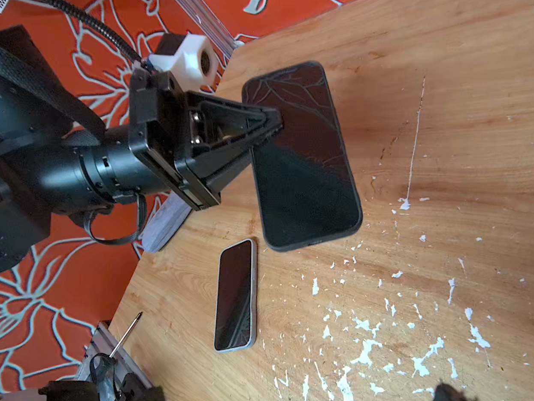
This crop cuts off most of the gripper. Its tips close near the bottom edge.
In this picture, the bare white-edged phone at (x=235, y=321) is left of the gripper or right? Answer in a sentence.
To reach the bare white-edged phone, the hand has to go left.
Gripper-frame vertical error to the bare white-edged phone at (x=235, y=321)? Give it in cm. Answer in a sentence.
In the gripper frame, the vertical correction needed to align with the bare white-edged phone at (x=235, y=321) is 19.6 cm down.
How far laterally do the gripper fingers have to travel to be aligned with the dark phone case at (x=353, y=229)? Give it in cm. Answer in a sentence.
To be in line with the dark phone case at (x=353, y=229), the fingertips should slide 4.0 cm right.
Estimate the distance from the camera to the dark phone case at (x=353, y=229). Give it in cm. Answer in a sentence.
The estimated depth of the dark phone case at (x=353, y=229) from the camera is 20.5 cm.
